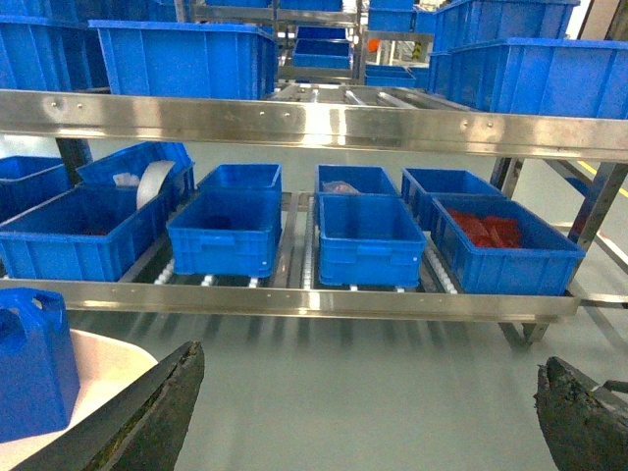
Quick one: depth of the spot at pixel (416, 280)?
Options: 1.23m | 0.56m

1.23m

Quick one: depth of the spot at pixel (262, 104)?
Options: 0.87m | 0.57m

0.87m

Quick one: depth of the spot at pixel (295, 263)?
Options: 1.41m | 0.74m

1.41m

